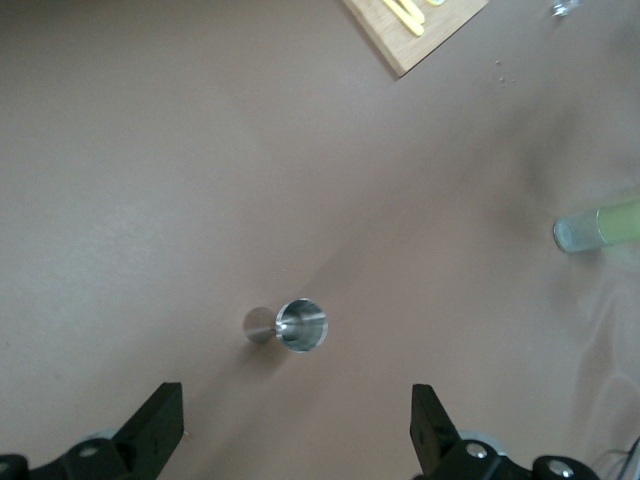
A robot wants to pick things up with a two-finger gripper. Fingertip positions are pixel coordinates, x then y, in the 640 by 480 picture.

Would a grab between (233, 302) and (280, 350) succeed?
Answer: No

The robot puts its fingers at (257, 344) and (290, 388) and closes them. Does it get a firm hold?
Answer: No

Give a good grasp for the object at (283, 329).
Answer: [[283, 300], [325, 345]]

